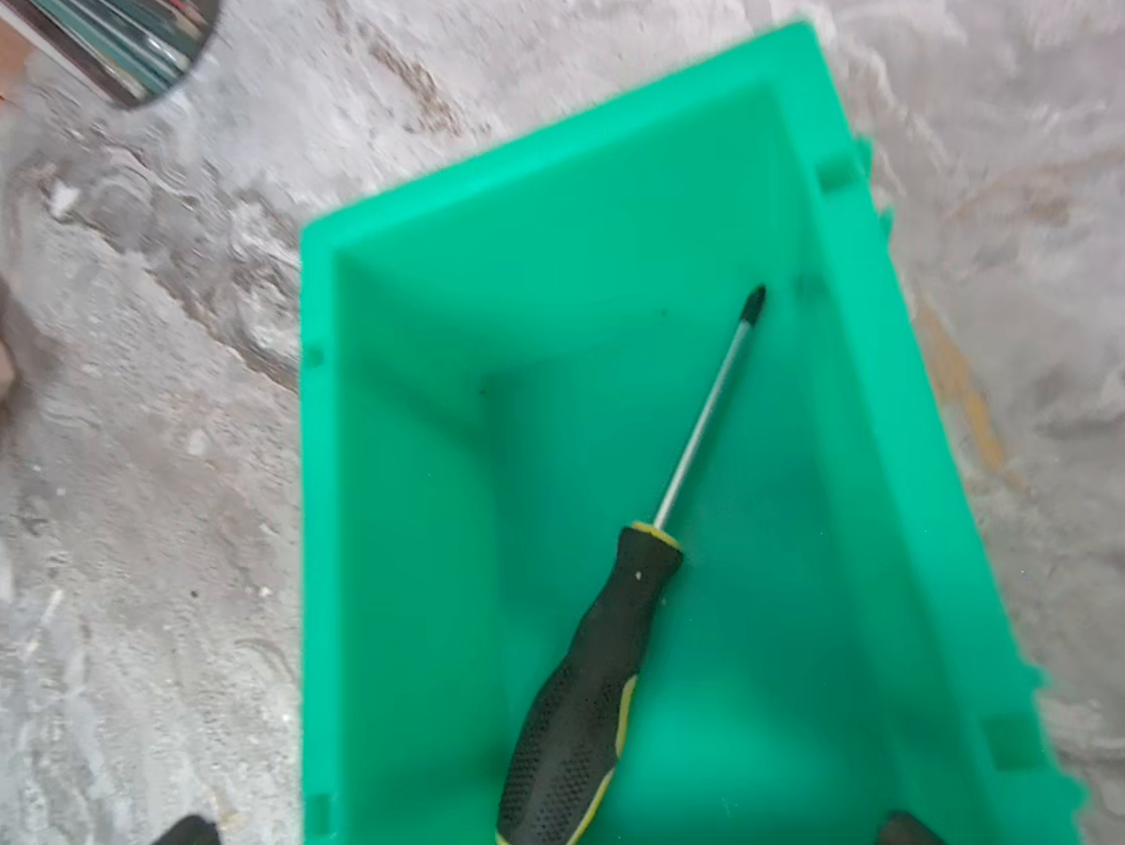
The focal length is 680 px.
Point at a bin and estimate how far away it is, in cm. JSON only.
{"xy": [394, 555], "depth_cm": 16.2}
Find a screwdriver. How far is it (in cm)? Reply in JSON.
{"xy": [589, 701], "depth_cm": 17.0}
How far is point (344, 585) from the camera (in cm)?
14.4
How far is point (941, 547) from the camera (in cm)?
10.5
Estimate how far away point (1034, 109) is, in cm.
18.8
